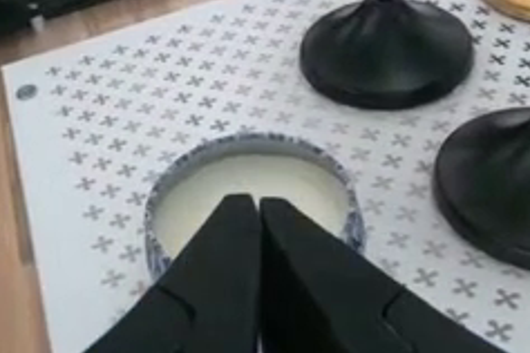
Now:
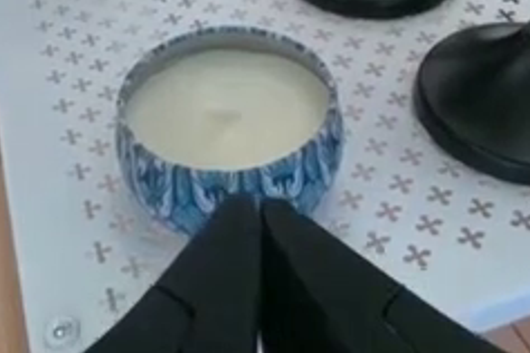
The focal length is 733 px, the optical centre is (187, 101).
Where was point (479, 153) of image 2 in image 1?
[500, 243]
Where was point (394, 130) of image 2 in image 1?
[415, 223]
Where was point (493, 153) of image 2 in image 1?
[513, 243]
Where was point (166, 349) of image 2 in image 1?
on the gripper
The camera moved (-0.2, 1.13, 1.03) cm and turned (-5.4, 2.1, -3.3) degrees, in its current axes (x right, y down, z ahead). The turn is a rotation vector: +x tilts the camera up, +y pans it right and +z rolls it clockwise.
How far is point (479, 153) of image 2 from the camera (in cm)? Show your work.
Same point in image 1: (500, 243)
Lens distortion: small
Without the rotation = (500, 243) rotated by (5.4, -2.1, 3.3) degrees = (458, 187)
Disparity in y = 187 - 153 = 34 px
Pixels from centre = 187 - 101 = 86 px
Depth = (focal length × move down - pixels from centre × move ahead) / disparity = (733 × 1.13 - 86 × 1.03) / 34 = (828.29 - 88.58) / 34 = 739.71 / 34 = 21.8 cm
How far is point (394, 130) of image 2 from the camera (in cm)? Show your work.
Same point in image 1: (415, 223)
Lens distortion: small
Without the rotation = (415, 223) rotated by (5.4, -2.1, 3.3) degrees = (378, 164)
Disparity in y = 164 - 130 = 34 px
Pixels from centre = 164 - 101 = 63 px
Depth = (focal length × move down - pixels from centre × move ahead) / disparity = (733 × 1.13 - 63 × 1.03) / 34 = (828.29 - 64.89) / 34 = 763.4 / 34 = 22.5 cm
